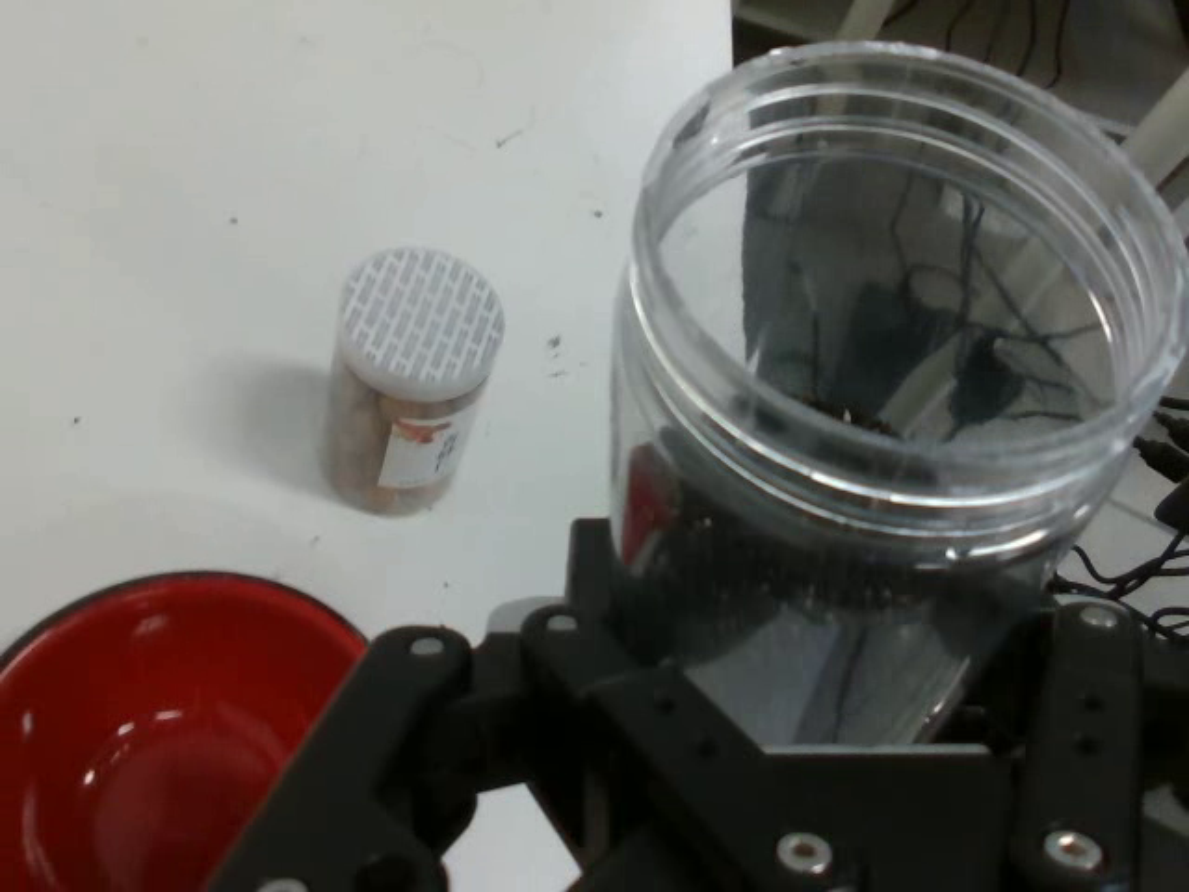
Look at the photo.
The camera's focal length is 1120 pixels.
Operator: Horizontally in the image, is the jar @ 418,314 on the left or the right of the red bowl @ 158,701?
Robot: Right.
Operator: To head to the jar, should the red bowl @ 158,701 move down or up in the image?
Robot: Up.
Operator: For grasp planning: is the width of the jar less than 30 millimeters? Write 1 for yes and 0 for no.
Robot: 0
